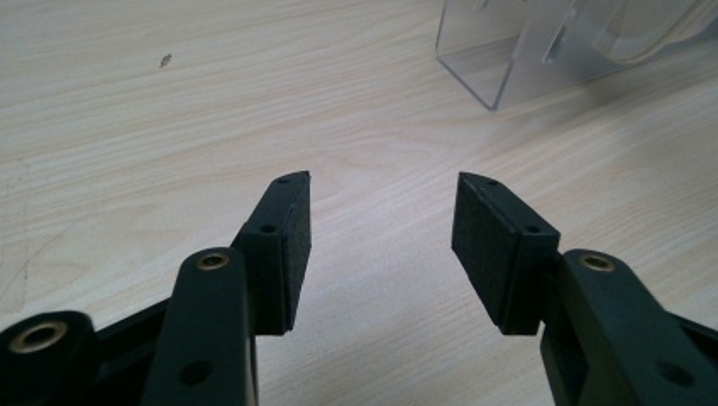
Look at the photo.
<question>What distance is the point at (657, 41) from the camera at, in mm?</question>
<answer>approximately 169 mm</answer>
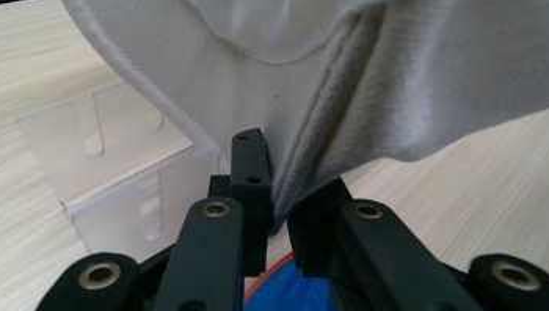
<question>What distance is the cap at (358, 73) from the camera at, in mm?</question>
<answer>approximately 68 mm</answer>
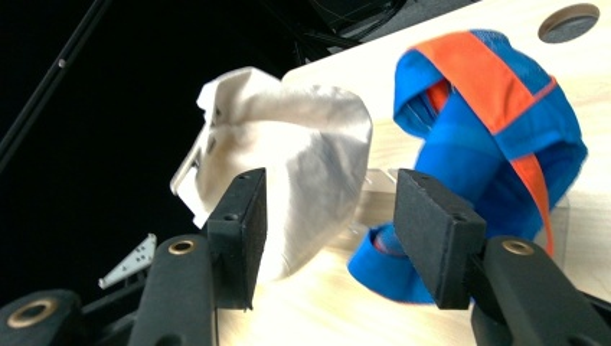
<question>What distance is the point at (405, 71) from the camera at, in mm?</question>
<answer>approximately 223 mm</answer>
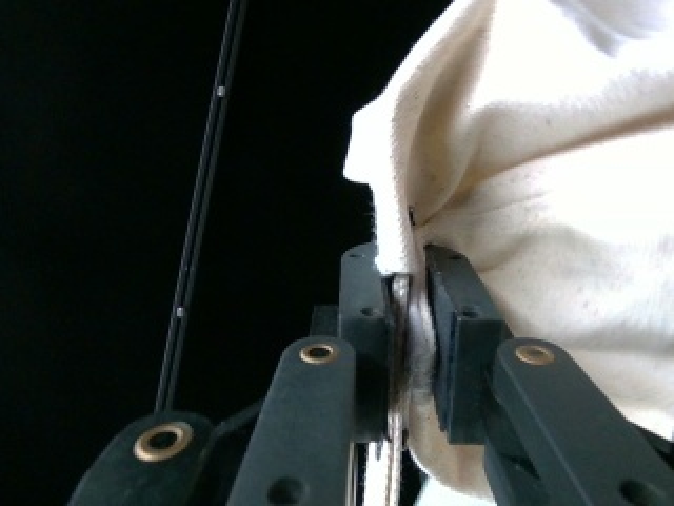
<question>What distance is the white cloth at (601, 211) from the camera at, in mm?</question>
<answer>approximately 133 mm</answer>
